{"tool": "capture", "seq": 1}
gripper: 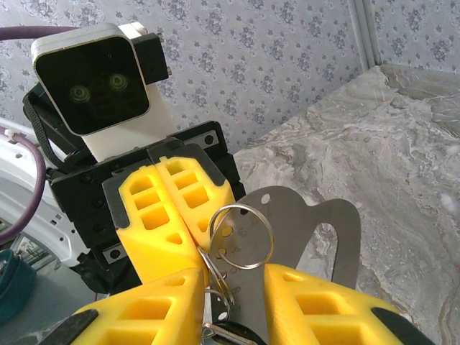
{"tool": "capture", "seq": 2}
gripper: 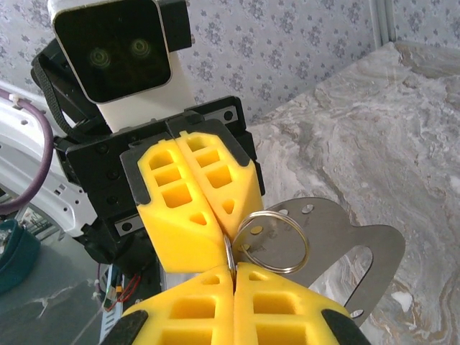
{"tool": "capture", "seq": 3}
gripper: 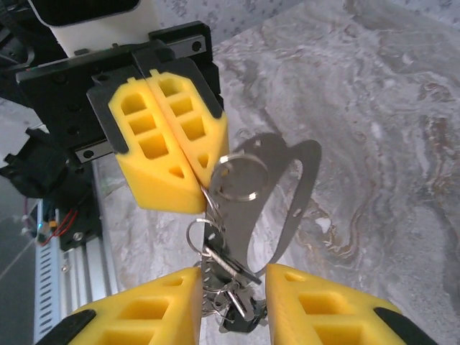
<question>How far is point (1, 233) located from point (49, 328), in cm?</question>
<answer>23.6 cm</answer>
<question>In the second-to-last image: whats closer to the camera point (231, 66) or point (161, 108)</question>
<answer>point (161, 108)</answer>
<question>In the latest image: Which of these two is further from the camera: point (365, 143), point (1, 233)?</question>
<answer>point (1, 233)</answer>
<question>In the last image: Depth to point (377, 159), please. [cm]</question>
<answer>40.6 cm</answer>
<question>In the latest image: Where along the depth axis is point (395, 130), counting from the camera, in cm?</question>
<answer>42.6 cm</answer>
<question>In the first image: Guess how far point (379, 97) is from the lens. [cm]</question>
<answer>63.7 cm</answer>
